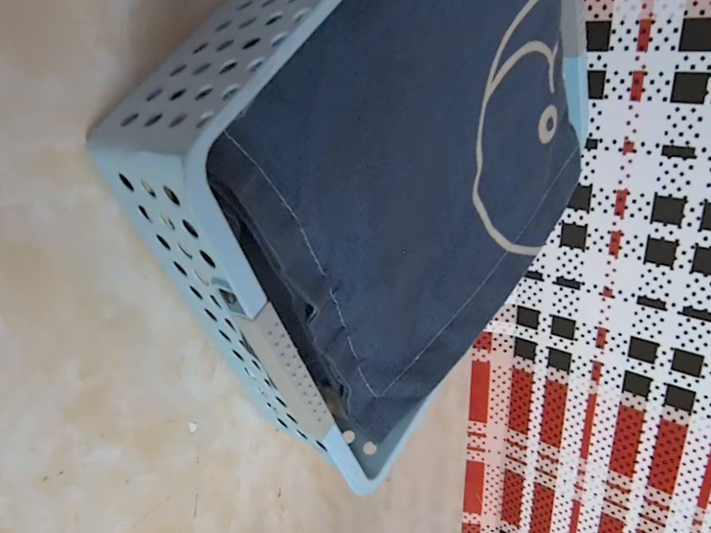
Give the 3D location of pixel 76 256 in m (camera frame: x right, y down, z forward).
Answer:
(-0.119, -0.003, 0.268)

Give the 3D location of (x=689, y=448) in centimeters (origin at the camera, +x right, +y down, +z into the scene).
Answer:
(27.3, 14.4, 54.2)

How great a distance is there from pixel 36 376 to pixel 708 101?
0.448m

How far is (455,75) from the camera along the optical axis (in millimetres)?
333

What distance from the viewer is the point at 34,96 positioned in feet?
0.809

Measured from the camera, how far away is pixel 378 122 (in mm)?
302

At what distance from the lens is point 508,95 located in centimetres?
36.9

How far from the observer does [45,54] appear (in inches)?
9.78

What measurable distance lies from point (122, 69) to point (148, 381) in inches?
5.25

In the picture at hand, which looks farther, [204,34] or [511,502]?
[511,502]

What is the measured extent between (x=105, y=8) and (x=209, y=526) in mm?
257

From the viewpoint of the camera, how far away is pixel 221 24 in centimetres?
28.9

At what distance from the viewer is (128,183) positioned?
0.849ft

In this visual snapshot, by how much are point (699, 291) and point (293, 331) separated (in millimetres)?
346

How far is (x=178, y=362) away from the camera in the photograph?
1.058ft

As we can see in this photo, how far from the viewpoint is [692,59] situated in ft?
1.550

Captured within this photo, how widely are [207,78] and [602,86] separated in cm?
35.8

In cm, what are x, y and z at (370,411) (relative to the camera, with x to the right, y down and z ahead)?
(0.7, 7.7, 35.1)

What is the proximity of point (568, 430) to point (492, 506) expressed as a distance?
0.468 feet

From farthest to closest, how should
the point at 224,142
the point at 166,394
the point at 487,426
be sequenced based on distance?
the point at 487,426
the point at 166,394
the point at 224,142

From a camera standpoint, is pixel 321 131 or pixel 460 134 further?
pixel 460 134

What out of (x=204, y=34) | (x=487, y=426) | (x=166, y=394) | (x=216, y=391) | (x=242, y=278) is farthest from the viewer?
(x=487, y=426)

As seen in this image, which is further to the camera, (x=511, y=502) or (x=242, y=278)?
(x=511, y=502)
